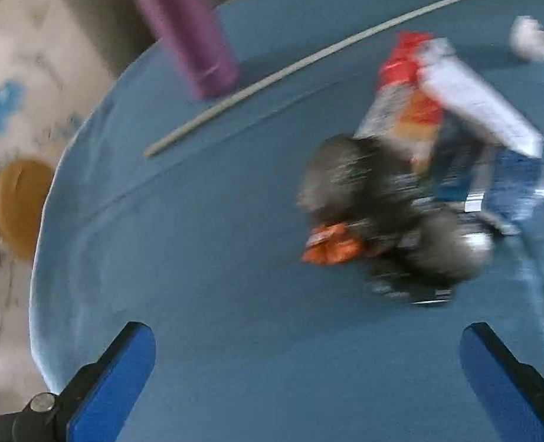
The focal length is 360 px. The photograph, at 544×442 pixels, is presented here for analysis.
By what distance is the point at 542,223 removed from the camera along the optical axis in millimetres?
205

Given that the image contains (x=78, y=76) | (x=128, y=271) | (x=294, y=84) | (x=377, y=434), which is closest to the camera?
(x=377, y=434)

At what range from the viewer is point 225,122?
14.09 inches

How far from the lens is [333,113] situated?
32.1 centimetres

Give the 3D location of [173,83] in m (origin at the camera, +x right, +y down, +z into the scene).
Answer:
(-0.131, -0.178, 0.436)

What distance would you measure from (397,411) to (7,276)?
65.99 inches

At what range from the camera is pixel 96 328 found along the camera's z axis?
0.270 m

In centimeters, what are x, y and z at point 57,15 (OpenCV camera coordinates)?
(-56.3, -52.0, 69.6)

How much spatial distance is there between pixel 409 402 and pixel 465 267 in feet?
0.282

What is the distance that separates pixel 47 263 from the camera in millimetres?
324

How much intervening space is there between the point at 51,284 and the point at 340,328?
0.279 m

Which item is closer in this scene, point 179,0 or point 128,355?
point 128,355

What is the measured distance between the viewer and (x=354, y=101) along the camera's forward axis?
0.321m

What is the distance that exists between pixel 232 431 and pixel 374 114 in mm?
233

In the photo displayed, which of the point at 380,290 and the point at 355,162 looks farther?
the point at 380,290

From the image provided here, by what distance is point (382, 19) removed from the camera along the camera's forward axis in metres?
0.392

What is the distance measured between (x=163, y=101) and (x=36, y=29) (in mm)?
684

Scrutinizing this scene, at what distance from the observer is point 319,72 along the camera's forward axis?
0.360 meters

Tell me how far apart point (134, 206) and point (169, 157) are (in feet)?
0.204

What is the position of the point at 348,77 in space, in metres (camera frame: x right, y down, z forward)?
(0.076, -0.147, 0.343)

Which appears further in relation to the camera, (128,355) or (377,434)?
(377,434)

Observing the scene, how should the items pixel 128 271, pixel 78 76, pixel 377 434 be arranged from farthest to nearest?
pixel 78 76 → pixel 128 271 → pixel 377 434

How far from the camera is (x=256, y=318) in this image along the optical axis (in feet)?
0.784
